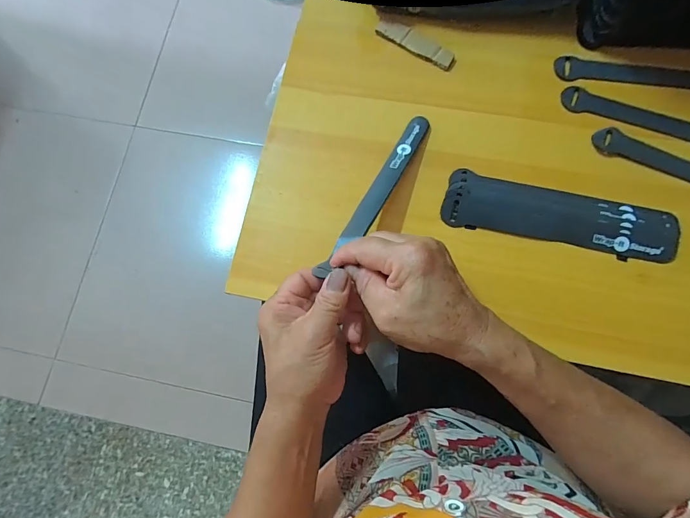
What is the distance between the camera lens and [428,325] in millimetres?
225

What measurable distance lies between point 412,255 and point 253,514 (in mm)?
213

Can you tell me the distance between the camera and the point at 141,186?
0.900m

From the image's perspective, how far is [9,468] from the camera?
822mm

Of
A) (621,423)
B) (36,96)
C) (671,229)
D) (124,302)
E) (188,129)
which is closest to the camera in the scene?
(621,423)

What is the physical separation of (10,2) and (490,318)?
178.3 centimetres

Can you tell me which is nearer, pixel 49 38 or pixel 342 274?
pixel 342 274

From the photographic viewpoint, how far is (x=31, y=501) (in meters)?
0.805

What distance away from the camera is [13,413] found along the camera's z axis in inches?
33.30

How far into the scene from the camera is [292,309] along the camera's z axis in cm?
26.8

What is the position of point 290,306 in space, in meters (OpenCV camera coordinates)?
(-0.040, 0.036, 0.270)

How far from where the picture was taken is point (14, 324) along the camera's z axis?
113.5 cm

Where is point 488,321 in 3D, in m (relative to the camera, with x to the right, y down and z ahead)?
(0.097, 0.042, 0.242)

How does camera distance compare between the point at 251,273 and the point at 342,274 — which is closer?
the point at 342,274

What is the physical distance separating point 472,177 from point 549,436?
221 mm

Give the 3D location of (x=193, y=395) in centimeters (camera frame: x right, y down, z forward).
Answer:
(-34.5, 31.4, 83.3)

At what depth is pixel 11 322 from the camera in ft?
3.719

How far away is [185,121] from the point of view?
0.968m

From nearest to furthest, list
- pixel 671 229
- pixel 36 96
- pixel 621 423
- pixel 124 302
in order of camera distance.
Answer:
pixel 621 423 → pixel 671 229 → pixel 124 302 → pixel 36 96

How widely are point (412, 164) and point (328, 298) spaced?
0.549 feet

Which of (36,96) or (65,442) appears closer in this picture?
(65,442)

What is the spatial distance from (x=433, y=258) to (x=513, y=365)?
0.088 meters

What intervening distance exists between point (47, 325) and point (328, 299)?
131.7 centimetres
